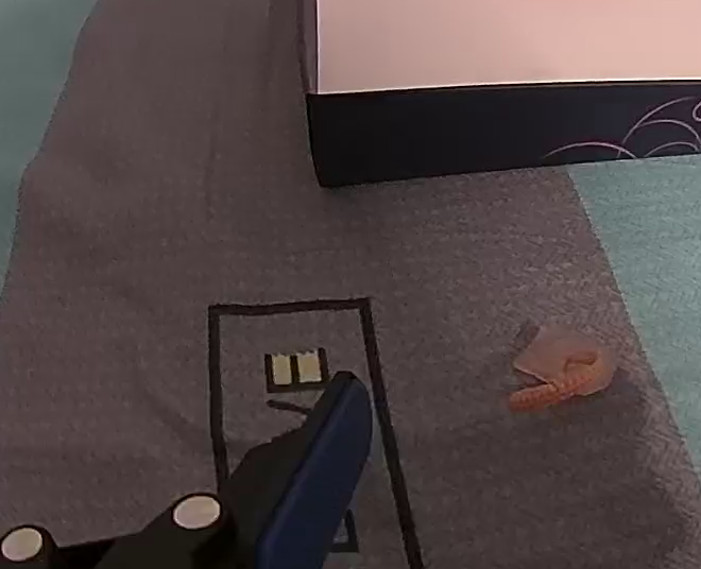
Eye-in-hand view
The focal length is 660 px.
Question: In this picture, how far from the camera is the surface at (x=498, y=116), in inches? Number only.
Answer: 6.4

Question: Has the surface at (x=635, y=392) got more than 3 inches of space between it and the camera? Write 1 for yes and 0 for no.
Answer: 1

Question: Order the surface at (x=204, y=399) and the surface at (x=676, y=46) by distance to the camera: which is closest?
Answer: surface at (x=204, y=399)

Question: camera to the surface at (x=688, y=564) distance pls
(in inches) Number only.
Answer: 4.5

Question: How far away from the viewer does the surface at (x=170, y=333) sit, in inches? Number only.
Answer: 6.2

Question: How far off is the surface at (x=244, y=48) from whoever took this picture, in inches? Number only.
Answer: 8.8

